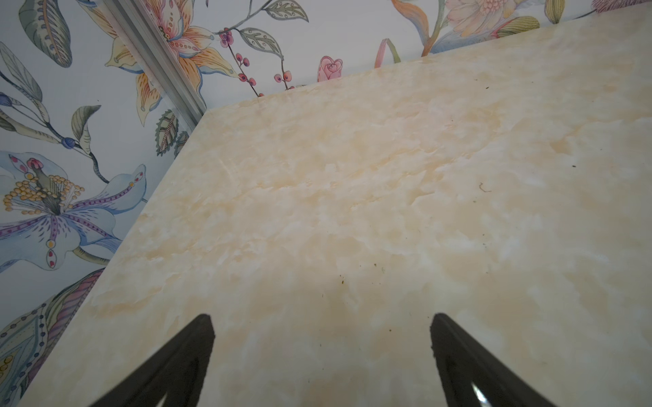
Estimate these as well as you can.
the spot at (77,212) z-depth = 272 mm
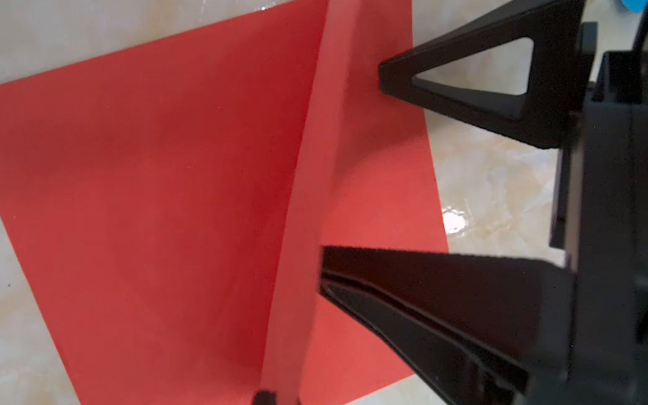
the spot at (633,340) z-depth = 86 mm
